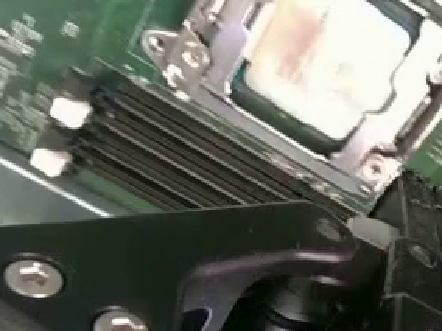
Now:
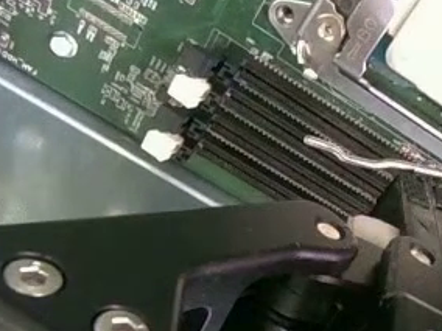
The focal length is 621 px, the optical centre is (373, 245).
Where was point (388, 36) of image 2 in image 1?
[246, 61]
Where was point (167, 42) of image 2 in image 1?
[53, 70]
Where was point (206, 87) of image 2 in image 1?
[88, 110]
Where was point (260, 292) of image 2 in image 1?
on the gripper
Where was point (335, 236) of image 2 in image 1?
on the gripper
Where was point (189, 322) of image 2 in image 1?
on the gripper
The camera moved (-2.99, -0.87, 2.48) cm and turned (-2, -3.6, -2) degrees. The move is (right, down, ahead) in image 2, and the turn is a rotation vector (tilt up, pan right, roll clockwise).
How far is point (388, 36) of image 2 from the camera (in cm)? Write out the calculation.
In image 1: (246, 61)
Lens distortion: small
Corrected for the turn = (246, 61) rotated by (2, 3.6, 2) degrees = (292, 36)
Disparity in x = 292 - 388 = -96 px
Pixels from centre = 292 - 373 = -81 px
Depth = (focal length * move right - pixels from centre * move ahead) / disparity = (621 * (-2.99) - (-81) * 2.48) / (-96) = (-1856.79 - (-200.88)) / (-96) = -1655.91 / (-96) = 17.2 cm
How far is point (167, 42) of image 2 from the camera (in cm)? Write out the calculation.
In image 1: (53, 70)
Lens distortion: small
Corrected for the turn = (53, 70) rotated by (2, 3.6, 2) degrees = (104, 42)
Disparity in x = 104 - 167 = -63 px
Pixels from centre = 104 - 373 = -269 px
Depth = (focal length * move right - pixels from centre * move ahead) / disparity = (621 * (-2.99) - (-269) * 2.48) / (-63) = (-1856.79 - (-667.12)) / (-63) = -1189.67 / (-63) = 18.9 cm
